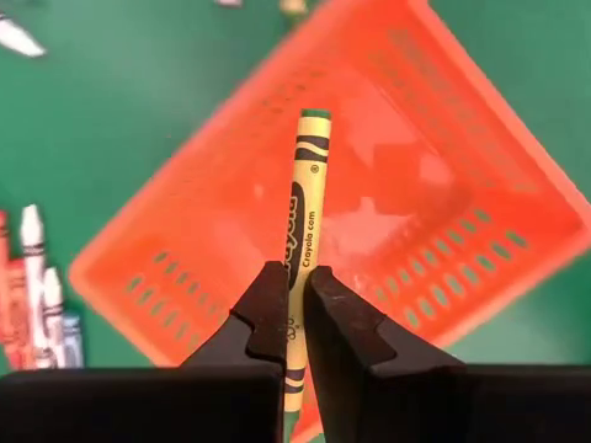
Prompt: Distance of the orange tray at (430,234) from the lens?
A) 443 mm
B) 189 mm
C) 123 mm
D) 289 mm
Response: B

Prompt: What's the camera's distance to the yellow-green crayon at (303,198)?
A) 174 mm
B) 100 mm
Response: B

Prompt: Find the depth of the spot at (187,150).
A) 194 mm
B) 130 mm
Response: B

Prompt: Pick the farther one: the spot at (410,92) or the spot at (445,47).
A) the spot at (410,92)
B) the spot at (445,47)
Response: A

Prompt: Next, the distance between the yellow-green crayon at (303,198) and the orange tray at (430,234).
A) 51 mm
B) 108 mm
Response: B

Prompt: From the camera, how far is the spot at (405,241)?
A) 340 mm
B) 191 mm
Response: B

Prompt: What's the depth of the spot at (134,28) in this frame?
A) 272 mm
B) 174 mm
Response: B

